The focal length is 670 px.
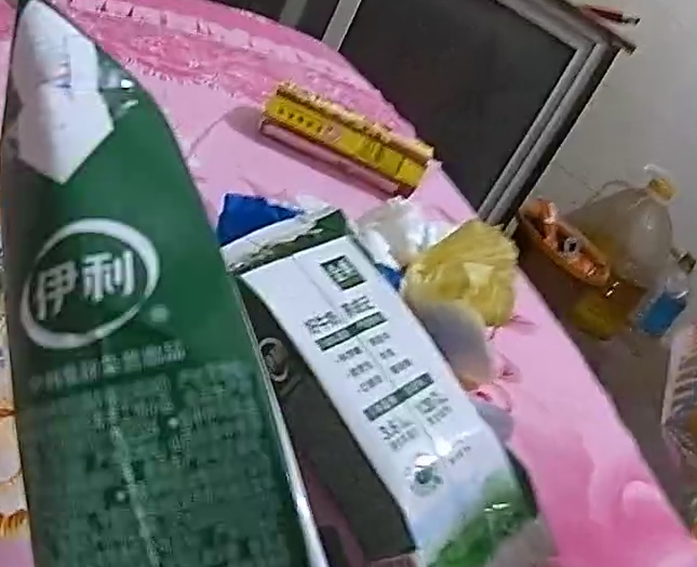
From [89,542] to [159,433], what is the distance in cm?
1.5

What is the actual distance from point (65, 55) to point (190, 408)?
0.052 meters

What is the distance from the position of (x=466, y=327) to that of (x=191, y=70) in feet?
1.074

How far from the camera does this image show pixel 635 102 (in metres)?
1.797

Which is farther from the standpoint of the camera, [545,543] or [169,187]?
[545,543]

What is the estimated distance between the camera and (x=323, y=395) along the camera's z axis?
21.3 cm

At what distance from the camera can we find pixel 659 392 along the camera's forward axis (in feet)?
6.095

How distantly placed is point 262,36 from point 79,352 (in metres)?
0.669

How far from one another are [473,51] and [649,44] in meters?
0.764

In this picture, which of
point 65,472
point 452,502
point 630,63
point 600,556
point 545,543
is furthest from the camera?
point 630,63

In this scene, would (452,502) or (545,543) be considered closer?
(452,502)

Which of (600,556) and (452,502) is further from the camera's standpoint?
(600,556)

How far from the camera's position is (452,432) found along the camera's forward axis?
8.89 inches

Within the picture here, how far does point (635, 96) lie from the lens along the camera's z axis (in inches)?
70.43

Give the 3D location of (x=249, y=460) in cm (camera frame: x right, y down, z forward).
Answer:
(-1.1, 2.0, 7.3)

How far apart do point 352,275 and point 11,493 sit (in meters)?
0.143

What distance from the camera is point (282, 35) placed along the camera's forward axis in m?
0.715

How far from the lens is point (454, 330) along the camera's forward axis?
329 mm

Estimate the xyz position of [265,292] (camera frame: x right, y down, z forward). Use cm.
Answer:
(-2.8, 0.3, 22.5)

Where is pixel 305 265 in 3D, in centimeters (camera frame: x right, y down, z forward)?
(-1.6, -0.6, 24.3)

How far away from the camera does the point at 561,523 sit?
0.301 metres

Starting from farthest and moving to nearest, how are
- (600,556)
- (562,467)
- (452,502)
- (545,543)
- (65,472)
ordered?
(562,467) > (600,556) > (545,543) > (452,502) > (65,472)

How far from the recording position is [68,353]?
0.071 metres
